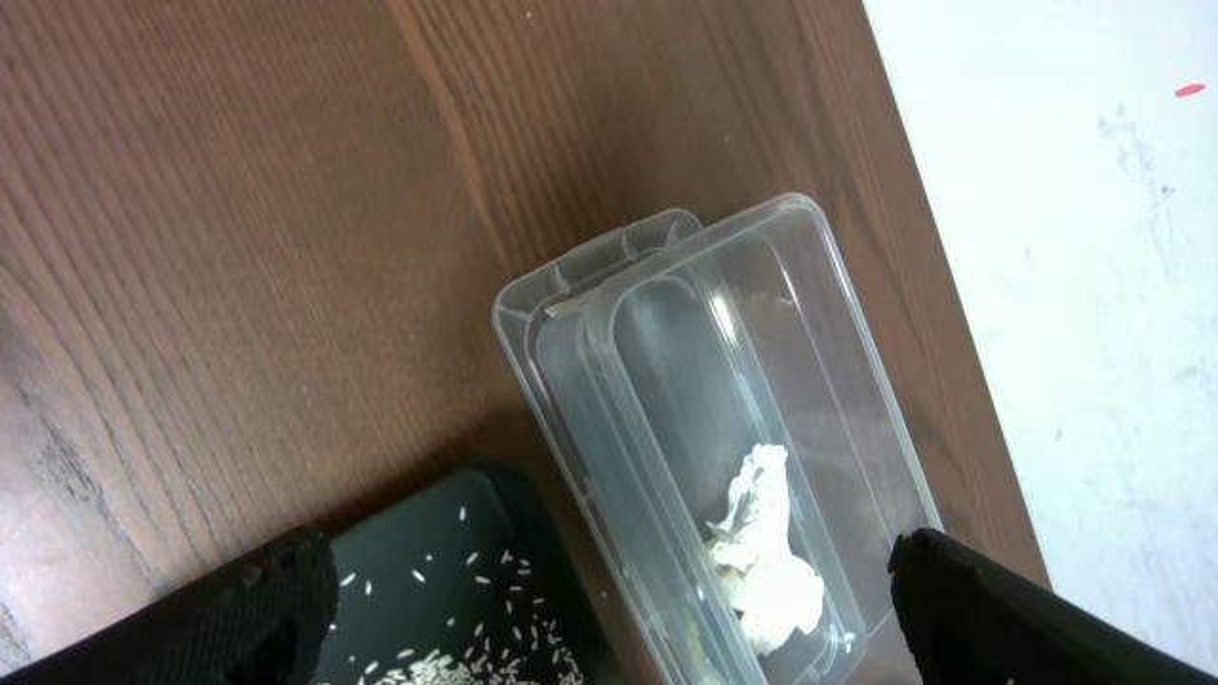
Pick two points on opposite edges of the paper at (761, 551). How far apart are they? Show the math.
Actual size ≈ 10.2 cm
Opposite edges: (739, 472), (786, 639)
Size in the image = √((786 − 739)² + (639 − 472)²) = 173 px
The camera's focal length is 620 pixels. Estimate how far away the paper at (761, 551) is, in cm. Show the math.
Distance = focal length × actual size / size in the image = 620 × 10.2 / 173 = 36.6 cm
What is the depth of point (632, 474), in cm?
27.2
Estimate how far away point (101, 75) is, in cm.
24.6
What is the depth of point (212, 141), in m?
0.264
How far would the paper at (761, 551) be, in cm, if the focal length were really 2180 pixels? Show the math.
Distance = focal length × actual size / size in the image = 2180 × 10.2 / 173 = 128.5 cm
